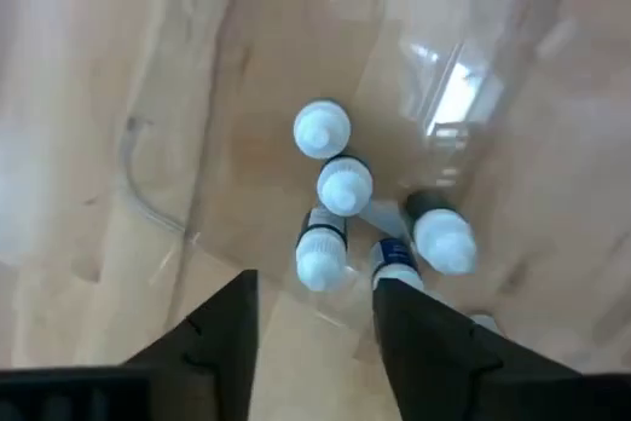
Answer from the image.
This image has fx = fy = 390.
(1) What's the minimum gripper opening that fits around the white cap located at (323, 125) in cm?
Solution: 1.7 cm
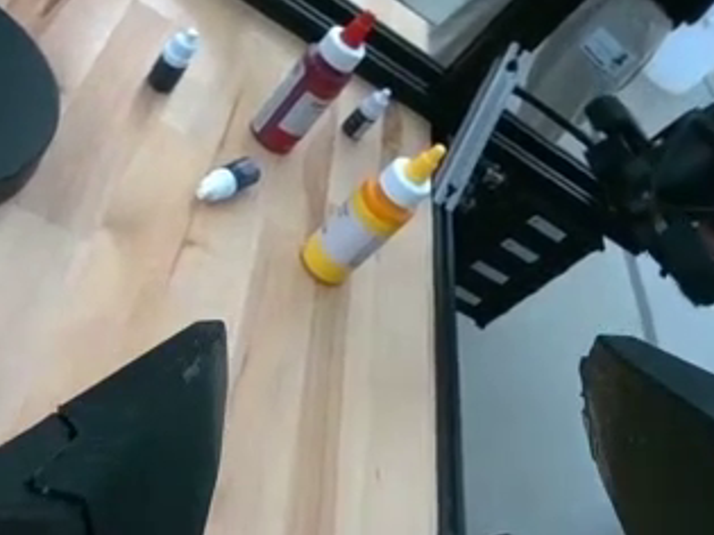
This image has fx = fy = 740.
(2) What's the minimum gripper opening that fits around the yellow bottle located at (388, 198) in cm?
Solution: 3.5 cm
